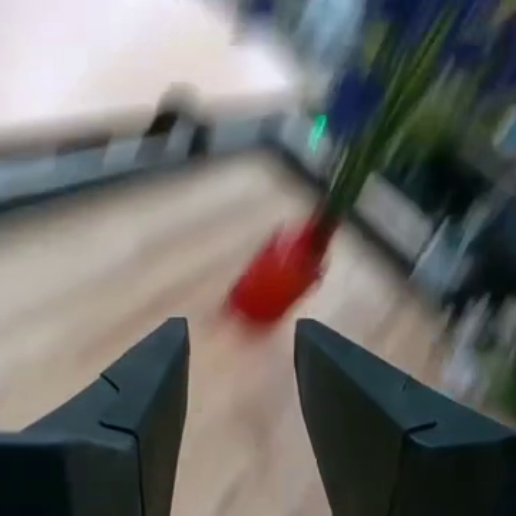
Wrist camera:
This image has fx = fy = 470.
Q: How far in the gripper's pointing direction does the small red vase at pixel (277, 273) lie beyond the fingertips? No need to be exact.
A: 28 cm
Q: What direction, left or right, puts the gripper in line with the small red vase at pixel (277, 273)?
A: right
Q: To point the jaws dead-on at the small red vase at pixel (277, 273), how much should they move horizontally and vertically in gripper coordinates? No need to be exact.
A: 5 cm right, 9 cm down
